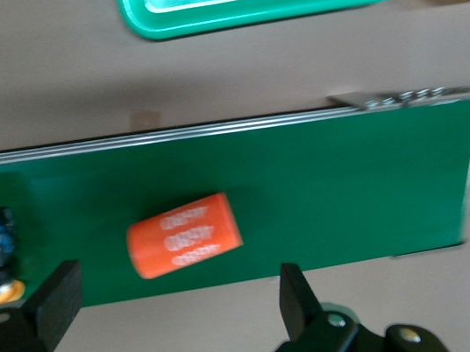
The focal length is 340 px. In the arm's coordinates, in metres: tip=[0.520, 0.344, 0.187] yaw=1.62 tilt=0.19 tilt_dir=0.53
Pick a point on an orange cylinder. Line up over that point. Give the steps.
Orange cylinder: at (184, 236)
Spot straight below the gripper: (178, 178)
Gap right in the image ≈ 0.003 m
Gap up in the image ≈ -0.035 m
Image right, in the arm's axes = (cos(yaw), sin(yaw)) = (cos(1.62), sin(1.62)) = (-0.049, 0.999)
Image up, in the arm's axes = (-sin(yaw), cos(yaw)) = (-0.999, -0.049)
Move = gap right * image right + gap up * image up = 0.003 * (-0.049, 0.999) + (-0.035) * (-0.999, -0.049) = (0.035, 0.005) m
New position = tip + move = (0.520, 0.344) + (0.035, 0.005) = (0.555, 0.349) m
Distance to move = sqrt(0.035^2 + 0.005^2) = 0.035 m
Lined up before moving (within 0.02 m)? 0.035 >= 0.02, so no
